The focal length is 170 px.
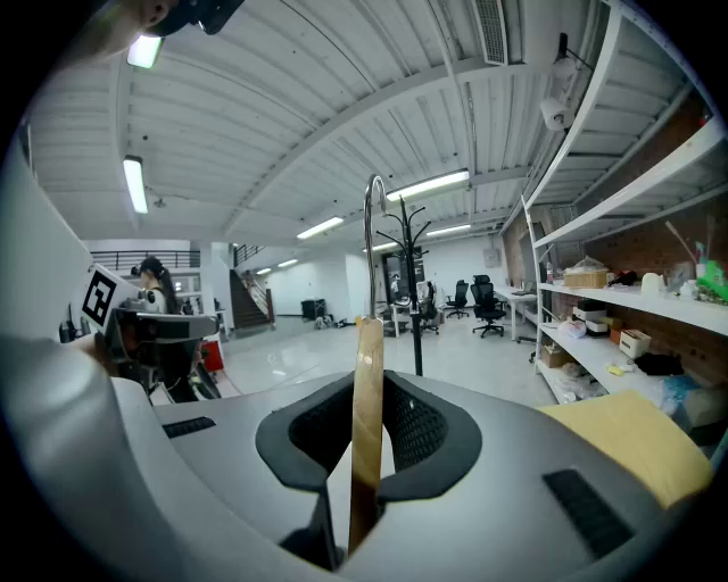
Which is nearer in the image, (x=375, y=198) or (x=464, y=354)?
(x=464, y=354)

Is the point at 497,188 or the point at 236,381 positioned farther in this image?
the point at 497,188

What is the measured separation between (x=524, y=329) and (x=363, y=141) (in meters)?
4.127

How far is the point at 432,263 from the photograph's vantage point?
19.166ft

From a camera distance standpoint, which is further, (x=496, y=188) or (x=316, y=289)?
(x=316, y=289)

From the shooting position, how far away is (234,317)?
4891 mm

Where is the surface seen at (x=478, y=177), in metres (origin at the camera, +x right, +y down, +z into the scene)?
(1.769, -1.862, 2.298)

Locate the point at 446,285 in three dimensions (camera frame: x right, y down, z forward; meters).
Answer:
(2.575, -0.113, 5.685)

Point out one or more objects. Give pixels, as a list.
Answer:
- clothes hanger (366, 422)

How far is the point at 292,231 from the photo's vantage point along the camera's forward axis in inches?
159.50

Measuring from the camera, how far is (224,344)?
354.5cm

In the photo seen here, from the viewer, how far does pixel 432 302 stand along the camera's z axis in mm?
3685

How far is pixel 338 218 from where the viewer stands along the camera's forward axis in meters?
2.903

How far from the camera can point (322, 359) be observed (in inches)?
113.70

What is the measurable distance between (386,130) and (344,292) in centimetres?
446.6

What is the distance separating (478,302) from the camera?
10.225 ft

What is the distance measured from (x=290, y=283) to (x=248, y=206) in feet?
13.948

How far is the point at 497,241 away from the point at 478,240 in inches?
25.14
